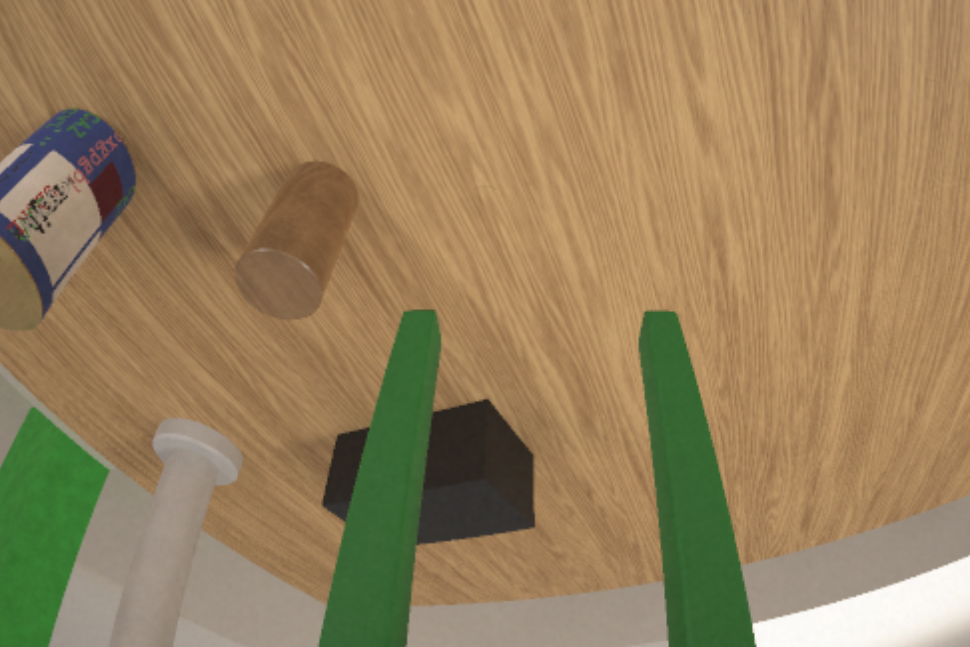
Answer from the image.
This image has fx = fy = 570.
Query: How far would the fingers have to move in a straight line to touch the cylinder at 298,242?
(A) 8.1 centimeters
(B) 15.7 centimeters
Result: B
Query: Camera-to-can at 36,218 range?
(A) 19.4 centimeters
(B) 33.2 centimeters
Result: A
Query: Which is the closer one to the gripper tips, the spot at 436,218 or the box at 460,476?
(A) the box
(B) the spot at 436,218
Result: B
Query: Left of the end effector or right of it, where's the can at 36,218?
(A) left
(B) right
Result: A
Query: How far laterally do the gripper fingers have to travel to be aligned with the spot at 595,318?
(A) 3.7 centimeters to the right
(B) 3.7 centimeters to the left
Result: A
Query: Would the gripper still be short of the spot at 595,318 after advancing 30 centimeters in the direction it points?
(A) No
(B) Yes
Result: A
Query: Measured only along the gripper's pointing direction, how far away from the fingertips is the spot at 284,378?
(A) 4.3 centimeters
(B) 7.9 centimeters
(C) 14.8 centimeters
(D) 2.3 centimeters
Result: C
